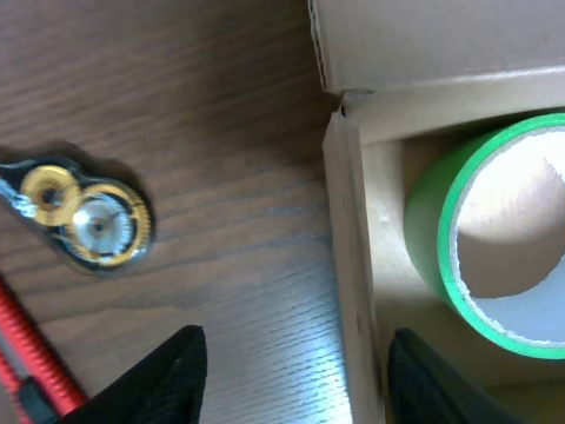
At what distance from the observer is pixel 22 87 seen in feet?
0.665

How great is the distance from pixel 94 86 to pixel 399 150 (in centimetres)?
15.9

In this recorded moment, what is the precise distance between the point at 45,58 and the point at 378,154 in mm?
179

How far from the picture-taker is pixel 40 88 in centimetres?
20.2

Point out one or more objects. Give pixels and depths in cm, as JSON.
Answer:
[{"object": "correction-tape dispenser", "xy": [80, 214], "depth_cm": 19.2}]

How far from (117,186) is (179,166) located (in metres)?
0.032

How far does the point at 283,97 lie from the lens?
197 mm

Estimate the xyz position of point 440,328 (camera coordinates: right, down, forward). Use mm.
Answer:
(75, 55, 178)

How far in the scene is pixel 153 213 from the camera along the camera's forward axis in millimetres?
200

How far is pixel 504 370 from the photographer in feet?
0.589

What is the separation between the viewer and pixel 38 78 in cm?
20.2

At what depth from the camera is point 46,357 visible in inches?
7.84

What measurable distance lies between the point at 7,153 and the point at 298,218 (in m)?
0.155

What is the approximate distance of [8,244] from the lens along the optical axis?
20.2 centimetres

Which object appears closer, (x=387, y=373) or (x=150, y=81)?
(x=387, y=373)

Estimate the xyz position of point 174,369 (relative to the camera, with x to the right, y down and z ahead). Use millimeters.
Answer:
(-21, 30, 74)

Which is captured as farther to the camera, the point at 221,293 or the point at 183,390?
the point at 221,293
